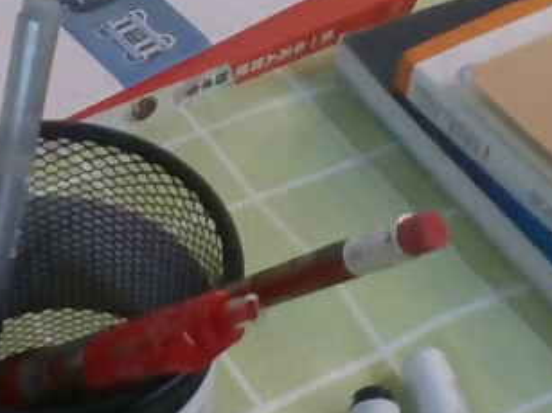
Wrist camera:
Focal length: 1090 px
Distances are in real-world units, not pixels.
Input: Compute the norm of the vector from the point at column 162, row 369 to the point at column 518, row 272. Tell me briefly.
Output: Roughly 197mm.
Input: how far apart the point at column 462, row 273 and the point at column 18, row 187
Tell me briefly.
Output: Around 177mm.
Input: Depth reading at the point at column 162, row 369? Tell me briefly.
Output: I'd estimate 224mm.
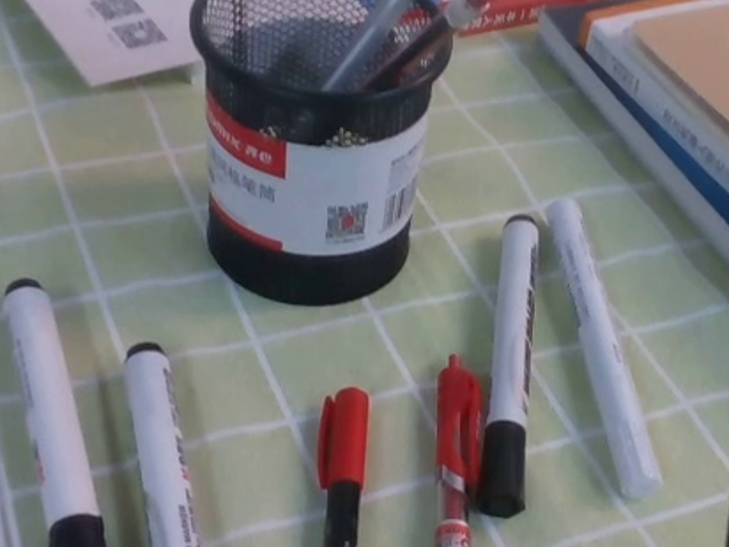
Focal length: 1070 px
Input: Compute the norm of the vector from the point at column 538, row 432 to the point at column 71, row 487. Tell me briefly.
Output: Roughly 160mm.
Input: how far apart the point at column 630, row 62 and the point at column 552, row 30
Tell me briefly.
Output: Around 64mm.
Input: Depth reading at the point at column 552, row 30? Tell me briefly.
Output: I'd estimate 556mm.
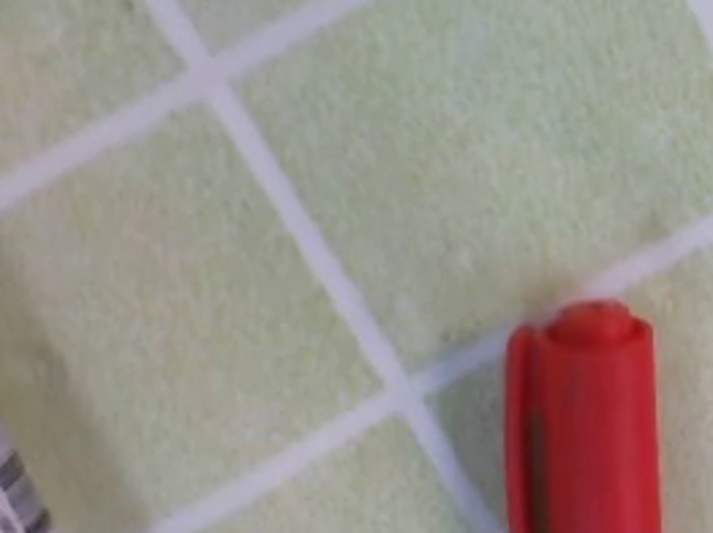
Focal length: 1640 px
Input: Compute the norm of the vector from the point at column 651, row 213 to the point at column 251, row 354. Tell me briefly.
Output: Roughly 45mm.
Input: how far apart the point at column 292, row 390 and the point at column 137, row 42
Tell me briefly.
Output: Around 40mm.
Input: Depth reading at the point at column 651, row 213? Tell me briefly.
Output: I'd estimate 171mm.
